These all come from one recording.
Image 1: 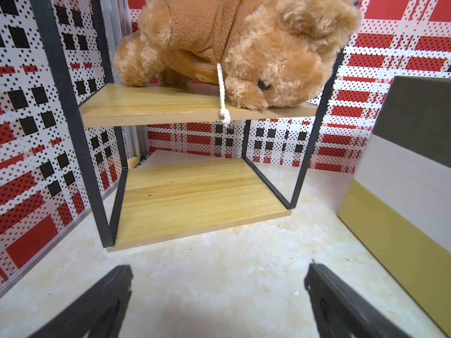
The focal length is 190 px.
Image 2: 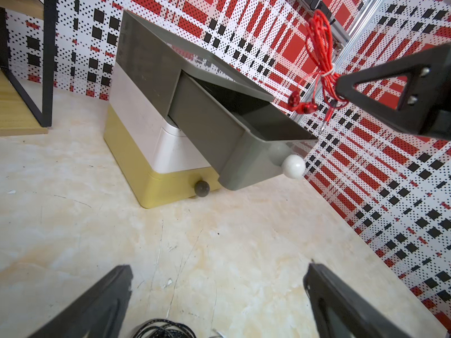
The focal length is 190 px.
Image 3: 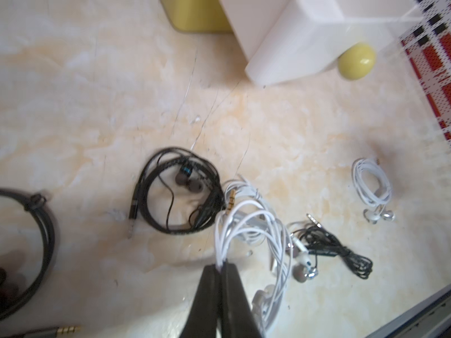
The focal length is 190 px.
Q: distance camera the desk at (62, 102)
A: 6.3 in.
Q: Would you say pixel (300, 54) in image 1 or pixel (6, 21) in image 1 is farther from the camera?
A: Pixel (6, 21) in image 1.
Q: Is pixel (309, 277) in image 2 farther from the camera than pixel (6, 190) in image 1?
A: No.
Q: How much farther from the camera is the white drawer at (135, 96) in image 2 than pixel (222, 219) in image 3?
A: 6.5 in.
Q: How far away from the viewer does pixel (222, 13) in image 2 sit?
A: 20.4 in.
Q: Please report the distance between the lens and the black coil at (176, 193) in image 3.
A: 7.0 in.
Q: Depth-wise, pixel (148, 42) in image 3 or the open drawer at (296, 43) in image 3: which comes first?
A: The open drawer at (296, 43) in image 3.
